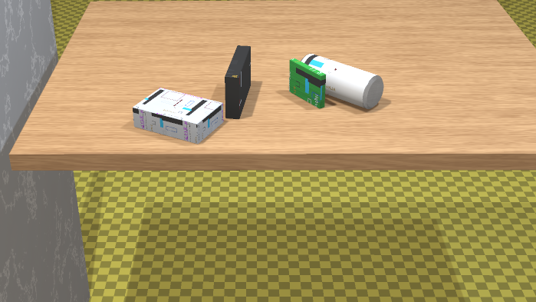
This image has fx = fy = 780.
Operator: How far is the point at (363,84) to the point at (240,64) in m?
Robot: 0.186
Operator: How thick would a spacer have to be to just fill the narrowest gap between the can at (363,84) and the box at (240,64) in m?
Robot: 0.074
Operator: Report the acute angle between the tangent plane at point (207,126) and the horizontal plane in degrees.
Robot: 90
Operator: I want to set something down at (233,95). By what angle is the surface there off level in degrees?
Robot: 90
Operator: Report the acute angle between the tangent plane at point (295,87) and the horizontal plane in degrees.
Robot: 90
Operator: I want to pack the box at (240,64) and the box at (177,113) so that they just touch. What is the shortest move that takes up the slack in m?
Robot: 0.012
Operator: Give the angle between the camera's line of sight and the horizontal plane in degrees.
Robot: 31
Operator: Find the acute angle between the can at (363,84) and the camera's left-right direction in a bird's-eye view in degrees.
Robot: 40
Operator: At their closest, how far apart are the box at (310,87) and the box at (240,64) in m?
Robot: 0.064
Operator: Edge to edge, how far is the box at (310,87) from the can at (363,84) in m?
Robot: 0.005
